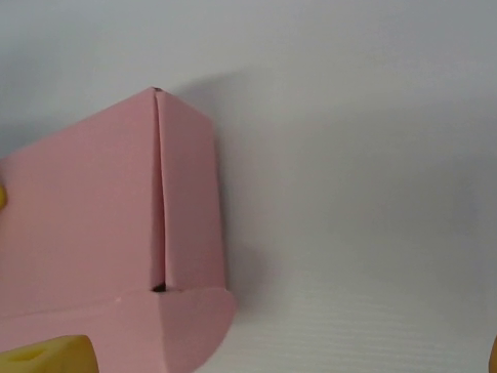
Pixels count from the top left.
Prompt: Does the end effector need a leftward or rightward shift to align with the box @ 84,223? Tell me briefly.
Response: Left, no doubt.

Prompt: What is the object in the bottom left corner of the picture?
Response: A yellow gripper finger

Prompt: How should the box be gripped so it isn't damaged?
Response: Gently, without crushing its sides

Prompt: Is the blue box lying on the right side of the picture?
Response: No, the box is pink and lies on the left side.

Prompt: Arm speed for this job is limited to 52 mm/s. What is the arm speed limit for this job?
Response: 52 mm/s

